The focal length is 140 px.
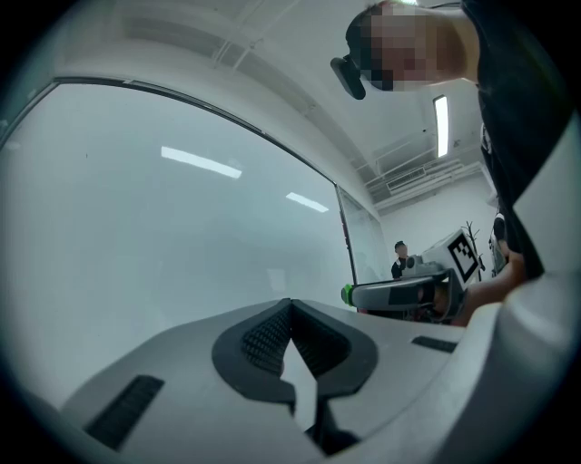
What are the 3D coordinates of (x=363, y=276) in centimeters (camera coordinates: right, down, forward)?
(87.2, 54.3, 150.4)

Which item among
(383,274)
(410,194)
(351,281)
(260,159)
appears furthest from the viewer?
(410,194)

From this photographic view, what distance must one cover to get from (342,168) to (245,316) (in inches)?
99.39

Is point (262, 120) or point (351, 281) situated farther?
point (262, 120)

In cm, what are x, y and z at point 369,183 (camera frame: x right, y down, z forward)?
(184.3, -116.3, 290.5)

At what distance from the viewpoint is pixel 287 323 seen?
94 mm

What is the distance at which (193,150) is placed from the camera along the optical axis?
230 mm

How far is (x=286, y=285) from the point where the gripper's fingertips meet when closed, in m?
0.194

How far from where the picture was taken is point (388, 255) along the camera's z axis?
9.497 ft

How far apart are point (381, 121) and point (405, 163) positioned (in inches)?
41.04

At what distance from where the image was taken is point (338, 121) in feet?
5.818

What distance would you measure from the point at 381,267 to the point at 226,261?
272.3cm

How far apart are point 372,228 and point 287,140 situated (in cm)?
217.3

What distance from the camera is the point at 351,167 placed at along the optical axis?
267.6 centimetres

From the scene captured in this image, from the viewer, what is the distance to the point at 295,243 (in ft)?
1.143

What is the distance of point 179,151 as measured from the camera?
0.683ft

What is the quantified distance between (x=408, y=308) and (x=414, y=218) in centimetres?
384.5

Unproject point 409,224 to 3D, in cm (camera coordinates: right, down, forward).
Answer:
(286.7, -19.3, 271.3)

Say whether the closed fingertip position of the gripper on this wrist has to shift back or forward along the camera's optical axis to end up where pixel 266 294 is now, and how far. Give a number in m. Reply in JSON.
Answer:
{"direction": "forward", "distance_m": 0.143}

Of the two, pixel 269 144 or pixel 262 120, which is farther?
pixel 262 120

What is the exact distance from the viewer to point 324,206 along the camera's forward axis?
1.682 feet

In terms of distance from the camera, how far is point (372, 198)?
3.226 meters

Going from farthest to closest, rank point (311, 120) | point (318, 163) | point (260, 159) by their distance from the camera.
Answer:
point (311, 120), point (318, 163), point (260, 159)

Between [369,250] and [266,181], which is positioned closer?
[266,181]

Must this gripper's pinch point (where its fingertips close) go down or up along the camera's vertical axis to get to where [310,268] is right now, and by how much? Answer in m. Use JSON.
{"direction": "down", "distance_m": 0.045}

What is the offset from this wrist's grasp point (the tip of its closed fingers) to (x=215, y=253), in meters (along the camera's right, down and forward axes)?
(-0.138, -0.017, 0.106)

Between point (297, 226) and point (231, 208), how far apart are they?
7.15 inches
